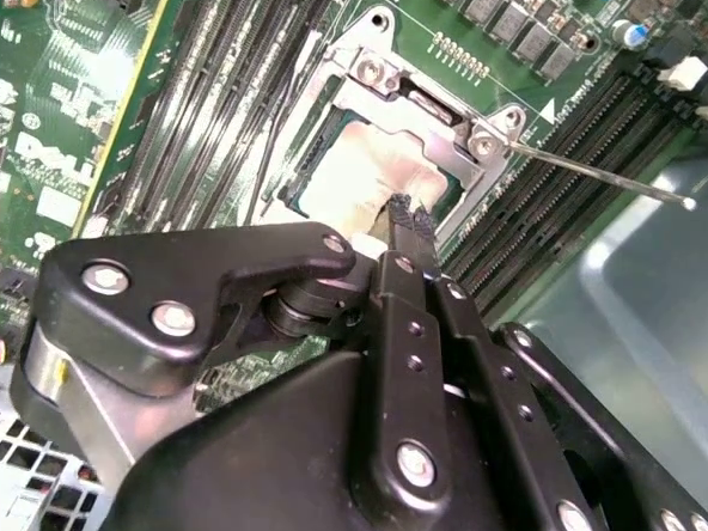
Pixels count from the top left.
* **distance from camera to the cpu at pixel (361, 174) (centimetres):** 16.6
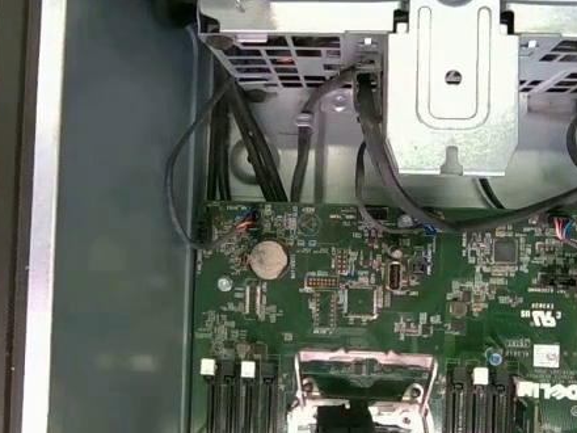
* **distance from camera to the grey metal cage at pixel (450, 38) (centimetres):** 18.9
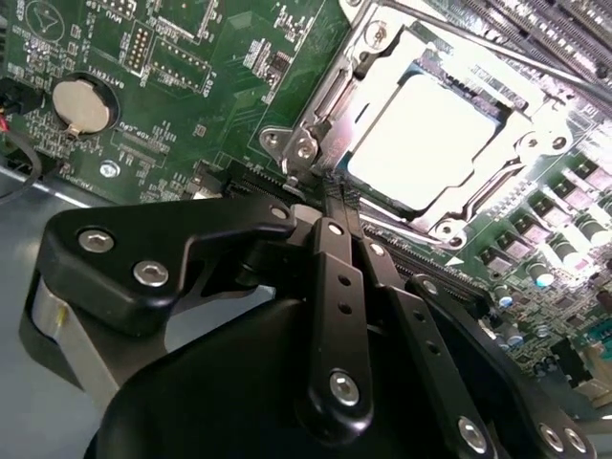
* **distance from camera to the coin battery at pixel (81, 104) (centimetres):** 13.6
